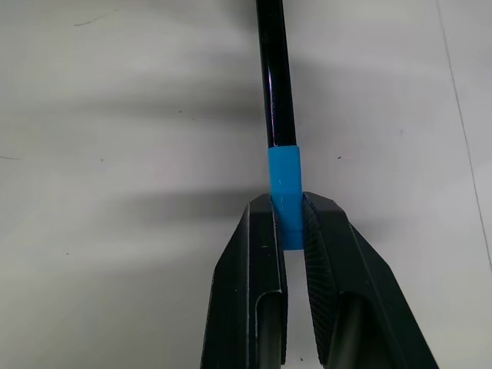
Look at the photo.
Report the longest visible dimension of the cap at column 284, row 181. Give it in meters. Roughly is fine. 0.03
